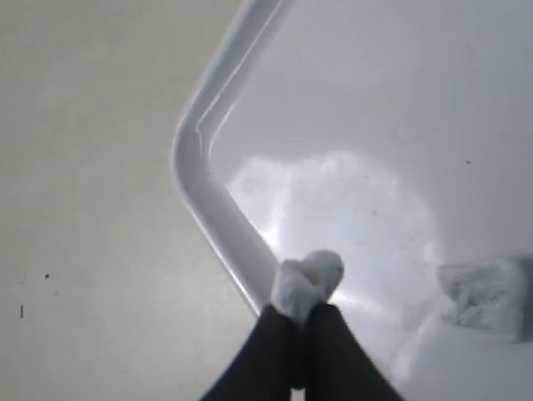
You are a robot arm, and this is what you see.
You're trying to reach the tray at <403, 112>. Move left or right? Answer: Right.
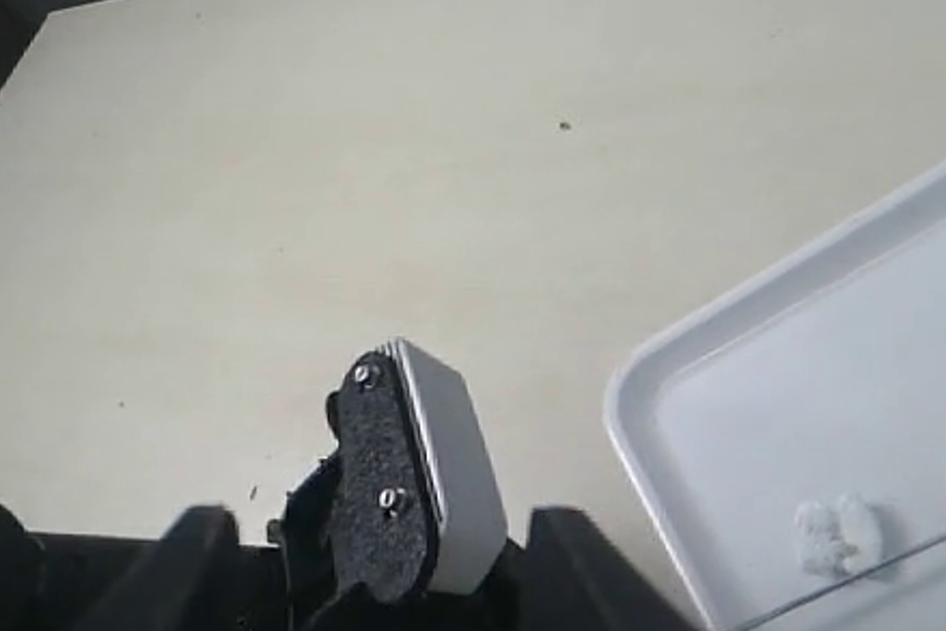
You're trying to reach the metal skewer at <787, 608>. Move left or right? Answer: Right.
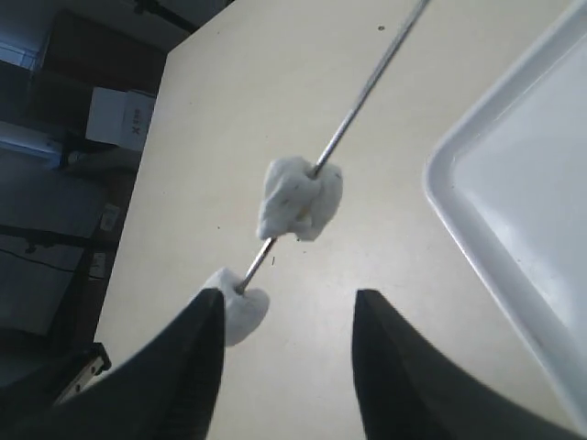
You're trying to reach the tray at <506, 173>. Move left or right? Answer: Right.
